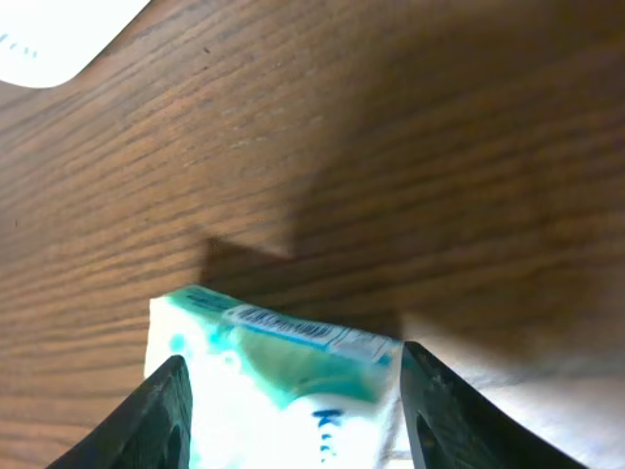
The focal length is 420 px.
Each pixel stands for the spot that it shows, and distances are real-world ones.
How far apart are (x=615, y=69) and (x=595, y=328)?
0.200 ft

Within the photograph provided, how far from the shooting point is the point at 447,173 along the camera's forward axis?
0.117m

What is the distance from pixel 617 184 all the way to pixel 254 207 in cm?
9.8

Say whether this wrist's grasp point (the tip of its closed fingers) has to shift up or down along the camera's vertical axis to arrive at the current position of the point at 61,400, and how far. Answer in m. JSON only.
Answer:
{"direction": "down", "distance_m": 0.042}

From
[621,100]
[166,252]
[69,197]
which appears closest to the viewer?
[621,100]

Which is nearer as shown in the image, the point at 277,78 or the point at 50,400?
the point at 277,78

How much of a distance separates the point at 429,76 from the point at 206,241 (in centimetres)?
8.9

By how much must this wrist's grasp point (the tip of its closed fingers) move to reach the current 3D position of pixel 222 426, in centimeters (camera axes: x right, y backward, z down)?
(-1.7, -1.6, 1.6)

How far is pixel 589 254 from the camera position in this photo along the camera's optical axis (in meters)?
0.105

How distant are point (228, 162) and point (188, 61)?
41mm

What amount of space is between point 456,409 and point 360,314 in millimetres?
60

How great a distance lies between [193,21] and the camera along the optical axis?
5.80 inches

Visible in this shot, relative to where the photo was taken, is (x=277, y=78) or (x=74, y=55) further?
(x=74, y=55)

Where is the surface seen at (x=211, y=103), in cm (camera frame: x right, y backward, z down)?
(-3.5, -14.6, -4.6)

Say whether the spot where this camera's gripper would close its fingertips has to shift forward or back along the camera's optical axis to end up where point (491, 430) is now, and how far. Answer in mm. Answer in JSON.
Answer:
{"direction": "back", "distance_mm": 33}

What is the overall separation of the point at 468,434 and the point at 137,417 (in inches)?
1.99

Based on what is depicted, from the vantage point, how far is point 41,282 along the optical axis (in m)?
0.187

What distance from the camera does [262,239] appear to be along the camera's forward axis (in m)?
0.140

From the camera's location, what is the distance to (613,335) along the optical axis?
0.104m

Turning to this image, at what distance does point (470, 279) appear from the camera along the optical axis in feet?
0.380

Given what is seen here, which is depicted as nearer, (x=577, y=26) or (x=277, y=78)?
(x=577, y=26)

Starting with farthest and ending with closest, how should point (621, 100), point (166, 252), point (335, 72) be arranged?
1. point (166, 252)
2. point (335, 72)
3. point (621, 100)

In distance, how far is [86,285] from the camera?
175 millimetres

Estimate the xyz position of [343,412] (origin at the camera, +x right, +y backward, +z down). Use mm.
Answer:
(7, -97, 41)

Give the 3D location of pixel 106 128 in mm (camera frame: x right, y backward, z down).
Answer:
(-84, -167, -43)

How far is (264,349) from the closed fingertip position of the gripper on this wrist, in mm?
15

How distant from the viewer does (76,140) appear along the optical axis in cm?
17.4
